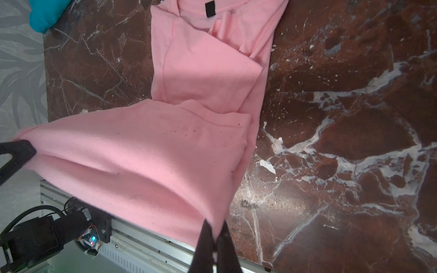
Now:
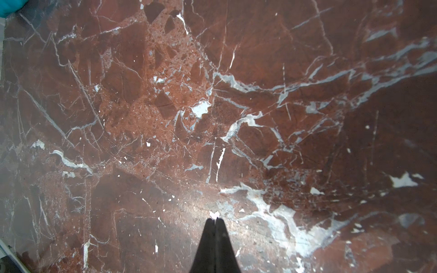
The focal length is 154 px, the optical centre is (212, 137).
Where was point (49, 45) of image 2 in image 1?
[81, 43]
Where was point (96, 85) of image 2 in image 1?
[118, 58]
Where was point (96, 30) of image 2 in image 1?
[113, 23]
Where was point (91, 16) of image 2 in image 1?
[107, 16]
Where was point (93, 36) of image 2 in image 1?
[111, 28]
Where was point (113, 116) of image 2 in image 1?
[131, 73]
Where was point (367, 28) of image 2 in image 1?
out of view
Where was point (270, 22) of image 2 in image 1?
out of view
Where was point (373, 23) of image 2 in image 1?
out of view
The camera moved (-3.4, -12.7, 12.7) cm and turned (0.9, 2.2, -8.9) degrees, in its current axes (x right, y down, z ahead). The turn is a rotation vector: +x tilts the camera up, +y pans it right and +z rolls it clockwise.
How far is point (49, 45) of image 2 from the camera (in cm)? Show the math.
In image 1: (81, 43)
Lens distortion: small, but non-square pixels can throw off triangulation
Depth ~ 27.7 cm
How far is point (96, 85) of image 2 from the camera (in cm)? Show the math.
In image 1: (118, 58)
Lens distortion: small, but non-square pixels can throw off triangulation
Depth ~ 22.3 cm
